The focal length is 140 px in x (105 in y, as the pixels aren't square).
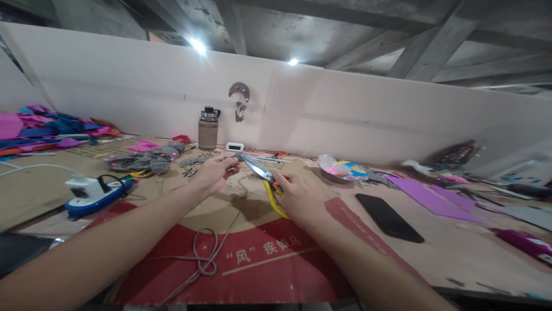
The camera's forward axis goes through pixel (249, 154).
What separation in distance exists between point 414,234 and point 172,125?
3.178ft

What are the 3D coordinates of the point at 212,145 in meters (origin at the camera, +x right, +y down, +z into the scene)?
(-0.177, -0.056, 0.658)

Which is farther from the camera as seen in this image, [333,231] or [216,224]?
[216,224]

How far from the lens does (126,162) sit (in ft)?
1.405

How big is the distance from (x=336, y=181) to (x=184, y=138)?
73.7 centimetres

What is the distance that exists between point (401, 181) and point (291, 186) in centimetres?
70.8

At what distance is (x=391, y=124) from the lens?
60.9 centimetres

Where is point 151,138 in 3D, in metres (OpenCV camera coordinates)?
(-0.501, -0.108, 0.701)

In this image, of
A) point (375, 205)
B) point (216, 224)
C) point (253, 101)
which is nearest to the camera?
point (216, 224)

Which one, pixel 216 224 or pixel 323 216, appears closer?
pixel 323 216

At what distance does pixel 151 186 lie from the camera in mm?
350

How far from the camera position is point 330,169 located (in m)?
0.531

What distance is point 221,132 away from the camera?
0.692 meters

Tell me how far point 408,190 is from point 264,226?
2.132 feet

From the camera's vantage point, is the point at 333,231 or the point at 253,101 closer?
the point at 333,231

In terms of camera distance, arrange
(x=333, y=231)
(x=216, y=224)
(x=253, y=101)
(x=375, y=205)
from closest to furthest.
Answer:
(x=333, y=231) < (x=216, y=224) < (x=375, y=205) < (x=253, y=101)

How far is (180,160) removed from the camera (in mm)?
498

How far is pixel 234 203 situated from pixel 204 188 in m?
0.120

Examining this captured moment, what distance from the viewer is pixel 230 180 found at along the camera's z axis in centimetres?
42.2

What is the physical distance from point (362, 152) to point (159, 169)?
92.8 centimetres

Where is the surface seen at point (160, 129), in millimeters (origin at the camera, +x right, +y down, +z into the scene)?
(-451, -169, 697)

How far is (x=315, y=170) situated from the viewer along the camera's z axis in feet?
1.893

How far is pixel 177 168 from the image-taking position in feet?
1.459
